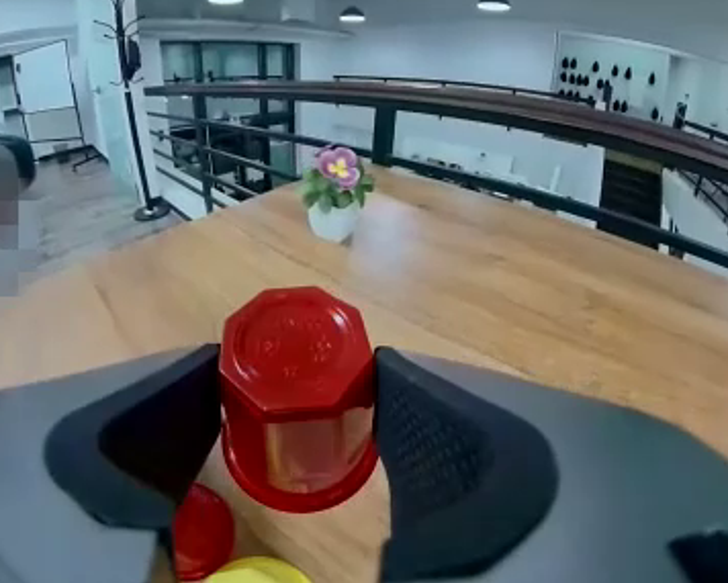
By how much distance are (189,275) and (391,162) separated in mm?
736

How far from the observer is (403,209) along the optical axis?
0.609 m

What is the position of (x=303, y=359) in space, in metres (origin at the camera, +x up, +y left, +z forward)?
(-0.021, 0.018, 0.096)

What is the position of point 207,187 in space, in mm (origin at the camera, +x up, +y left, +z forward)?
(650, 1018, 1771)

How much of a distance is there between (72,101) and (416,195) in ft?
15.309

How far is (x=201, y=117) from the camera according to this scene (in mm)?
1520

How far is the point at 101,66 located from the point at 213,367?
3109mm

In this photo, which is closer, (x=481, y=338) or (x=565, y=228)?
(x=481, y=338)

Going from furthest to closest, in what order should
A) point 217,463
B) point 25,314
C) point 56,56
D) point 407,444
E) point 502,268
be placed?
1. point 56,56
2. point 502,268
3. point 25,314
4. point 217,463
5. point 407,444

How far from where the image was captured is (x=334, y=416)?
9.0 centimetres

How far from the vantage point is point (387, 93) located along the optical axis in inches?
31.28

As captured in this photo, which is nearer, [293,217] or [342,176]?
[342,176]

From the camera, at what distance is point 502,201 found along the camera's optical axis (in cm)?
67.4

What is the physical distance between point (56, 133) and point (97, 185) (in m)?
1.673

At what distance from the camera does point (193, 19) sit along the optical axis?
302.5 centimetres

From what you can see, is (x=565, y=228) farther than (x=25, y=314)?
Yes

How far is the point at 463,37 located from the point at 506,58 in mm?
826

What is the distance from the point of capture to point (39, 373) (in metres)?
0.231

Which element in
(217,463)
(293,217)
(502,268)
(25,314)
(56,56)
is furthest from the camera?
(56,56)

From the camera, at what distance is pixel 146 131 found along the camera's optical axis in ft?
5.555

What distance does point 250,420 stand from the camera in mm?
87

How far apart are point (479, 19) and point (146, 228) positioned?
18.902 feet

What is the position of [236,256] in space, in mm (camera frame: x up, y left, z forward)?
(47, 190, 440)
